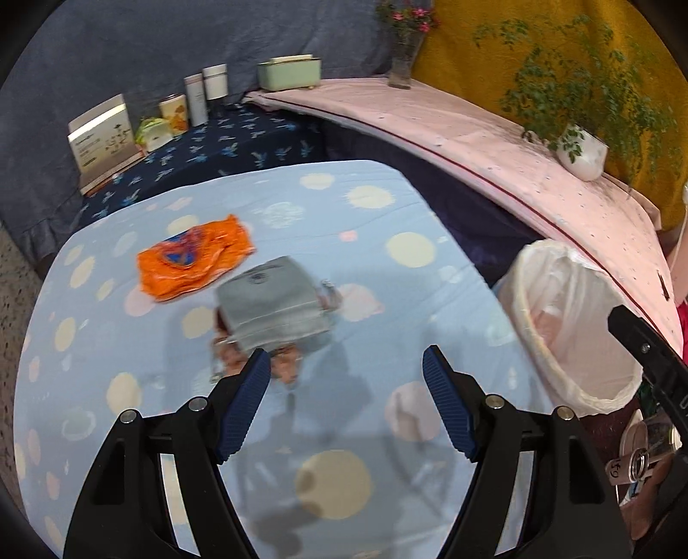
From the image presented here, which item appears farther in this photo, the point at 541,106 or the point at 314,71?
the point at 314,71

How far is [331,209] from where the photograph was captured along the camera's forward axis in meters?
0.33

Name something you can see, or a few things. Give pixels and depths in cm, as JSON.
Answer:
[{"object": "grey pouch", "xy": [274, 308], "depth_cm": 18.3}]

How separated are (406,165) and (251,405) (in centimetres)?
66.4

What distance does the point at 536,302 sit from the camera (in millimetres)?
359

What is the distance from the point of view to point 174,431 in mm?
55

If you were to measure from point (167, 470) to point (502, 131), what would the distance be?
0.94m

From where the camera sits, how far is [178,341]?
0.660ft

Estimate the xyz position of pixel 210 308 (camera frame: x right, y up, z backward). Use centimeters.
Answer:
(-12.7, -2.8, -22.6)

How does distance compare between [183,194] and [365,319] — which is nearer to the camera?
[365,319]

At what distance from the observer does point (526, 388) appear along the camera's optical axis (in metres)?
0.18

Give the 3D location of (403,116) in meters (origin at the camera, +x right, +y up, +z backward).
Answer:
(0.144, 0.395, -0.544)

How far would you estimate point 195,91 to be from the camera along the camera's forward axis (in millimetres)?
598

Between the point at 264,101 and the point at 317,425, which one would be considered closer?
the point at 317,425

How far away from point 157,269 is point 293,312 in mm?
172

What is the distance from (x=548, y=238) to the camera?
12.72 inches

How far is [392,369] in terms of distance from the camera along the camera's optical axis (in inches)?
7.84

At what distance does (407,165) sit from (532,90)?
0.41 meters
